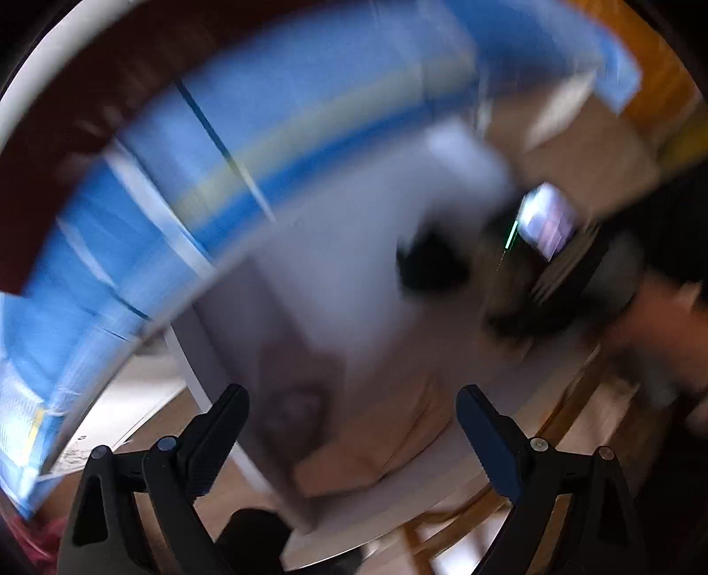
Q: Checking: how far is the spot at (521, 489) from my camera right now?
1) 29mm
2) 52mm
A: 2) 52mm
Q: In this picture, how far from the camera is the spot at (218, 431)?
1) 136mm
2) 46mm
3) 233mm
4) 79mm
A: 4) 79mm
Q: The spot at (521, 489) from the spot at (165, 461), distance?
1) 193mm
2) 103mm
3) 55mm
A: 2) 103mm
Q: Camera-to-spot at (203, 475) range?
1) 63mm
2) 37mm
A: 1) 63mm
